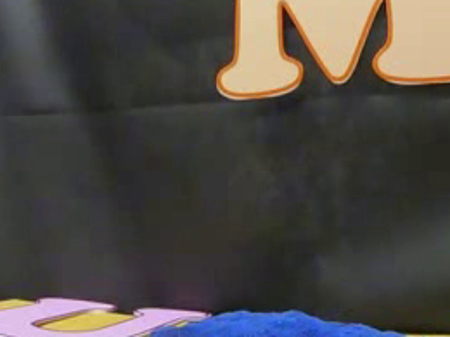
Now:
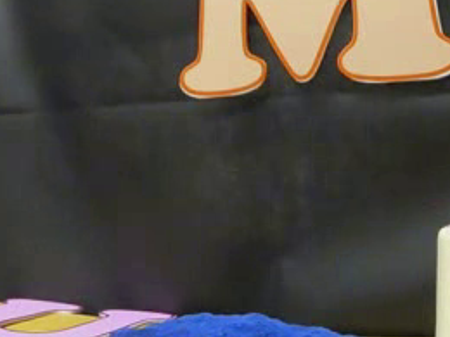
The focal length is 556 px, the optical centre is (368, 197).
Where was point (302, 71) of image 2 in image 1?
[338, 73]
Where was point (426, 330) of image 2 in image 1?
out of view
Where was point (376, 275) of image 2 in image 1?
[411, 273]
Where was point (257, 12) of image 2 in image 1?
[292, 15]
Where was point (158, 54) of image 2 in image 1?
[193, 56]
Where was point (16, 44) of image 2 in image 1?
[48, 45]
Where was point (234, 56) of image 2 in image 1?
[270, 58]
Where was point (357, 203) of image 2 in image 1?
[393, 202]
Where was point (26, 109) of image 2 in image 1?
[60, 110]
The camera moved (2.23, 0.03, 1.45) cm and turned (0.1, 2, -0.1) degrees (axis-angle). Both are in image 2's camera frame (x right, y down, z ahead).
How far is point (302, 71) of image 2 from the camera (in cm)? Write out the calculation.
Same point in image 1: (338, 73)
Lens distortion: too large to triangulate
Estimated depth ≈ 73.5 cm
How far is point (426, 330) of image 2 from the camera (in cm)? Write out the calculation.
Same point in image 1: out of view, so can't triangulate
Estimated depth ≈ 75.9 cm
